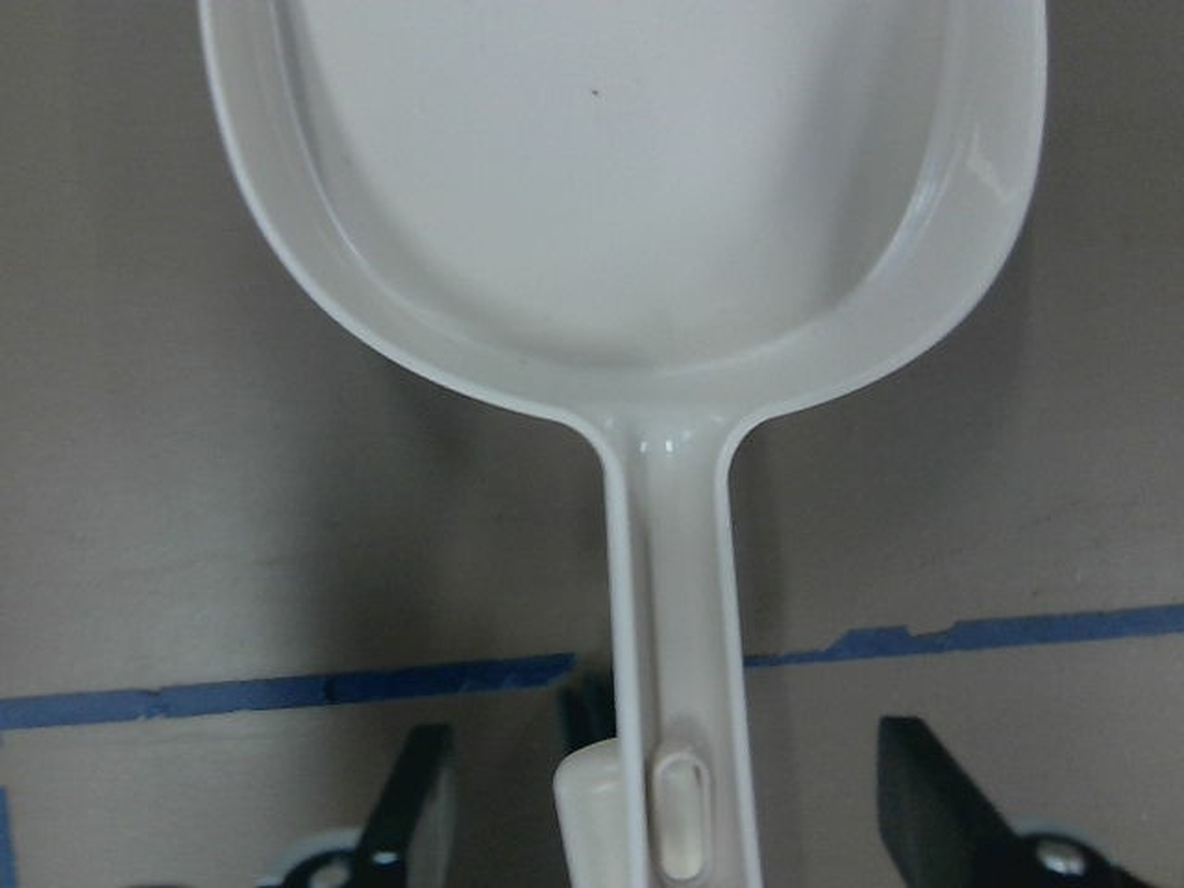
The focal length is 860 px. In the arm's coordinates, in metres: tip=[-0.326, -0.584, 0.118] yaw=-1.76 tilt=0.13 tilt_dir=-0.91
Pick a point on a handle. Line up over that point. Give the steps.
Handle: pixel (676, 613)
Where the gripper would land: (638, 693)
Offset right in the image ~ 0.010 m
Offset up in the image ~ 0.017 m
Image right, in the arm's axes = (cos(yaw), sin(yaw)) = (cos(-1.76), sin(-1.76)) = (-0.188, -0.982)
Image up, in the arm's axes = (-sin(yaw), cos(yaw)) = (0.982, -0.188)
Move = offset right * image right + offset up * image up = 0.010 * (-0.188, -0.982) + 0.017 * (0.982, -0.188) = (0.015, -0.013) m
New position = tip + move = (-0.326, -0.584) + (0.015, -0.013) = (-0.311, -0.597) m
Distance to move = sqrt(0.015**2 + (-0.013)**2) = 0.01985 m
Lined up to begin with (within 0.02 m)? 0.01985 < 0.02, so yes
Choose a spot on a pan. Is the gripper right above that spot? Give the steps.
Pan: pixel (629, 185)
Where the gripper would land: (638, 693)
Offset right in the image ~ 0.008 m
Offset up in the image ~ 0.137 m
Image right, in the arm's axes = (cos(yaw), sin(yaw)) = (cos(-1.76), sin(-1.76)) = (-0.188, -0.982)
Image up, in the arm's axes = (-sin(yaw), cos(yaw)) = (0.982, -0.188)
Move = offset right * image right + offset up * image up = 0.008 * (-0.188, -0.982) + 0.137 * (0.982, -0.188) = (0.133, -0.034) m
New position = tip + move = (-0.326, -0.584) + (0.133, -0.034) = (-0.193, -0.618) m
Distance to move = sqrt(0.133**2 + (-0.034)**2) = 0.137 m
Lined up (within 0.02 m)? 0.137 >= 0.02, so no
